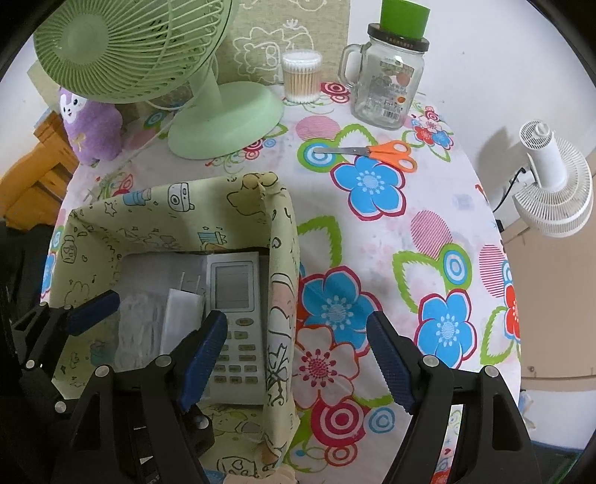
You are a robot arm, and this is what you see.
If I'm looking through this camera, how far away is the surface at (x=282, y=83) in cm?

31.4

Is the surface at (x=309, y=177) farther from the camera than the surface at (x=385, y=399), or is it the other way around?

surface at (x=309, y=177)

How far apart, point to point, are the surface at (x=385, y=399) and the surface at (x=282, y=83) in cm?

46.1

